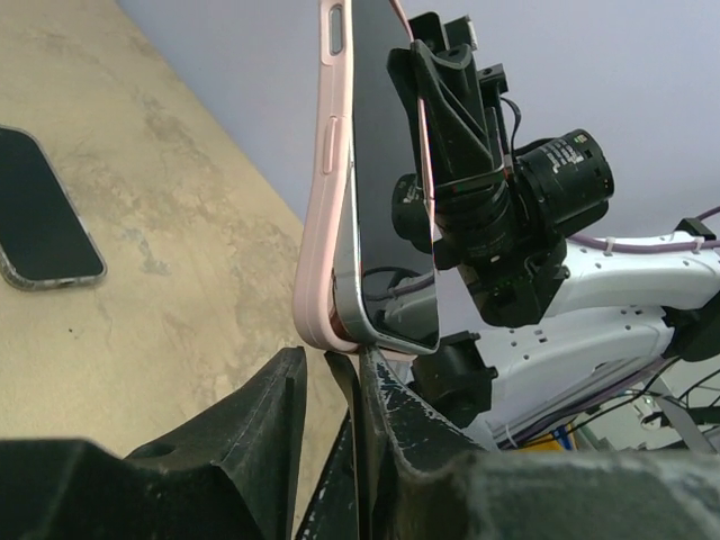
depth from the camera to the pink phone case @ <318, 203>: 13.4 centimetres.
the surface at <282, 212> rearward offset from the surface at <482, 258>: 37.4 centimetres.
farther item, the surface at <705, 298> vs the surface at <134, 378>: The surface at <705, 298>.
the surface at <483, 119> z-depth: 27.1 centimetres.
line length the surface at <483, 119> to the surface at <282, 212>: 50.5 centimetres.
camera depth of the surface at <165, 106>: 65.5 centimetres.
